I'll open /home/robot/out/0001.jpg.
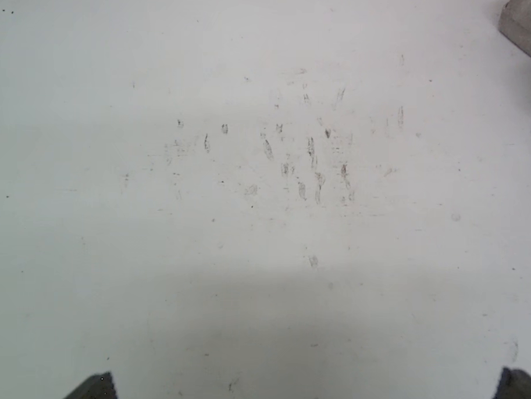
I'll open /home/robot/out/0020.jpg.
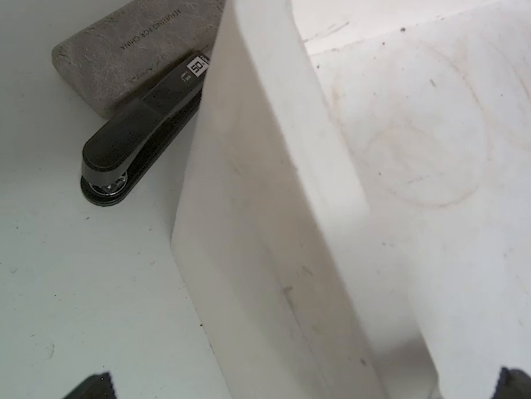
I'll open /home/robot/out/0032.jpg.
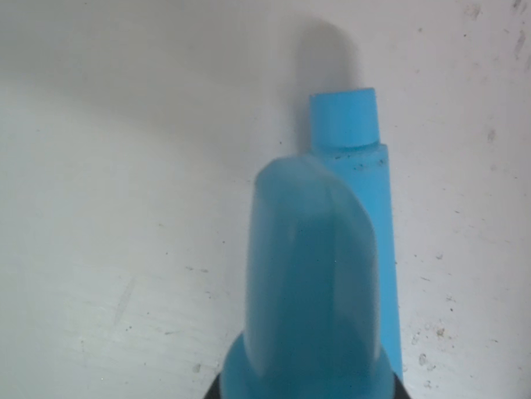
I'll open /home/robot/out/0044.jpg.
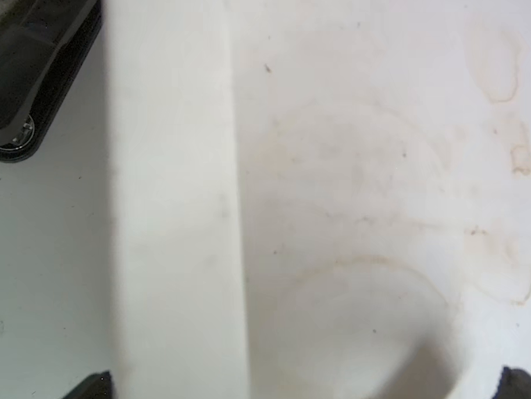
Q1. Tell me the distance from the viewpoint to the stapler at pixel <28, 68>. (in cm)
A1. 25

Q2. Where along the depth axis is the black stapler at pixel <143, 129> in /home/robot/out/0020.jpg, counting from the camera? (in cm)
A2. 31

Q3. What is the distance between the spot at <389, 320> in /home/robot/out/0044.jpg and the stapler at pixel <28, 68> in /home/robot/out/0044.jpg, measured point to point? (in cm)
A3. 25

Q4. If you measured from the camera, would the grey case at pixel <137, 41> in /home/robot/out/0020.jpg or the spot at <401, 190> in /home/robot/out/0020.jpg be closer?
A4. spot at <401, 190> in /home/robot/out/0020.jpg

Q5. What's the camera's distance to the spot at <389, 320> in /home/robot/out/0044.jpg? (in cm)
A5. 9

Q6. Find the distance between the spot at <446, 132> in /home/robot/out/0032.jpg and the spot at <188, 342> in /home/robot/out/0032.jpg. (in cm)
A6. 14

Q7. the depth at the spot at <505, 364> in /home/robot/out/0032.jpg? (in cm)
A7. 20

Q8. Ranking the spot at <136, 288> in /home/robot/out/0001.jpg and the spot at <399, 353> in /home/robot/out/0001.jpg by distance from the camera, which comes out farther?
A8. spot at <136, 288> in /home/robot/out/0001.jpg

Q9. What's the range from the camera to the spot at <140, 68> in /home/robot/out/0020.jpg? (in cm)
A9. 34

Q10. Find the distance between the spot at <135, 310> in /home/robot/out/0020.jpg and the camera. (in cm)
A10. 32

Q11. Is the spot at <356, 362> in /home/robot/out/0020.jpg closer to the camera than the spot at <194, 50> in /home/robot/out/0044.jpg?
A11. No.

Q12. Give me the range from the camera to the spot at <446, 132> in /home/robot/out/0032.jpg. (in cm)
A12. 16

